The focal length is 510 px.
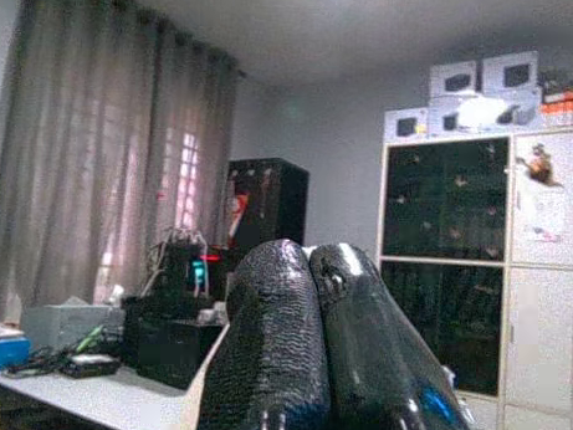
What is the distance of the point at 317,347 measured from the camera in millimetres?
65

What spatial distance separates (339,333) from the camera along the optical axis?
0.069 metres

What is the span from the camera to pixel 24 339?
1298 millimetres

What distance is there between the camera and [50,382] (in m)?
1.125

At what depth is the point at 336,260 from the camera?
0.282 feet

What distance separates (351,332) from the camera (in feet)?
0.224

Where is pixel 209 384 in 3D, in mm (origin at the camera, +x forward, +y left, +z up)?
(64, 10, -22)

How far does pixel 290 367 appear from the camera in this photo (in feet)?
0.200

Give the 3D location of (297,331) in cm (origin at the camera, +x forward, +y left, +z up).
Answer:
(6.6, -0.1, -1.6)

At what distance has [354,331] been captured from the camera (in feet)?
0.224

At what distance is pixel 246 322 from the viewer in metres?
0.068
